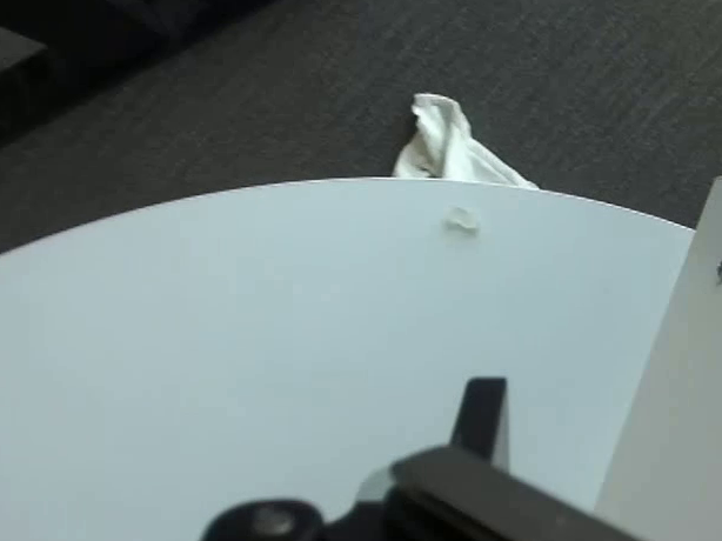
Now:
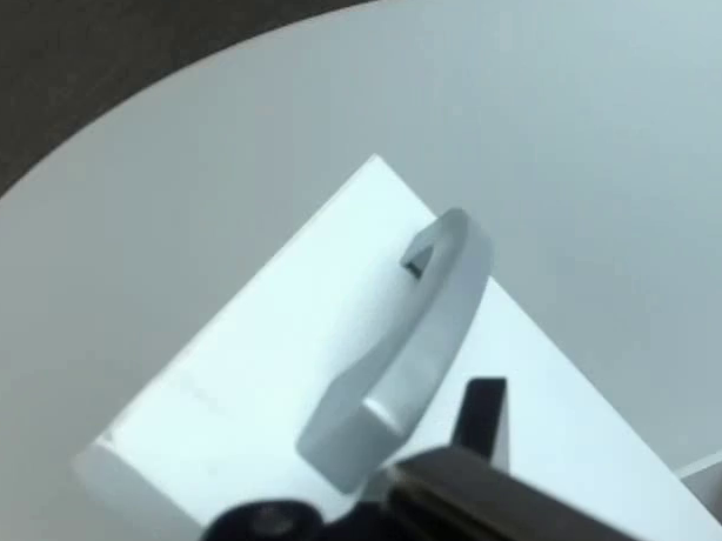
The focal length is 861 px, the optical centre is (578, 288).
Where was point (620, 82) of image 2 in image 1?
[326, 275]
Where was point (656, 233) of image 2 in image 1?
[391, 417]
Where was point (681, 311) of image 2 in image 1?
hidden
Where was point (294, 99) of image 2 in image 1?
out of view
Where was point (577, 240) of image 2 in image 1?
[311, 438]
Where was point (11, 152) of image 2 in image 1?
out of view
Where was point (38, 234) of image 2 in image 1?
out of view
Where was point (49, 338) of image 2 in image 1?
out of view
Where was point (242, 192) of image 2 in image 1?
out of view
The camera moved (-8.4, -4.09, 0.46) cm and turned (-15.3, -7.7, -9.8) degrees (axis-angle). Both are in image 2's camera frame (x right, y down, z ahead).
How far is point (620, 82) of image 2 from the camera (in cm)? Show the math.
Match in image 1: (326, 275)
Lens distortion: small
Without the rotation = (326, 275) rotated by (15.3, 7.7, 9.8) degrees = (465, 9)
Parallax in x = 465 − 620 = -155 px
Pixels from centre = 465 − 578 = -113 px
Depth = (focal length × move right − pixels from centre × move ahead) ÷ parallax = (861 × (-8.4) − (-113) × 0.46) ÷ (-155) = (-7232.4 − (-51.98)) ÷ (-155) = -7180.42 ÷ (-155) = 46.3 cm
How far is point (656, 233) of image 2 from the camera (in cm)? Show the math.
Match in image 1: (391, 417)
Lens distortion: small
Without the rotation = (391, 417) rotated by (15.3, 7.7, 9.8) degrees = (510, 163)
Parallax in x = 510 − 656 = -146 px
Pixels from centre = 510 − 578 = -68 px
Depth = (focal length × move right − pixels from centre × move ahead) ÷ parallax = (861 × (-8.4) − (-68) × 0.46) ÷ (-146) = (-7232.4 − (-31.28)) ÷ (-146) = -7201.12 ÷ (-146) = 49.3 cm
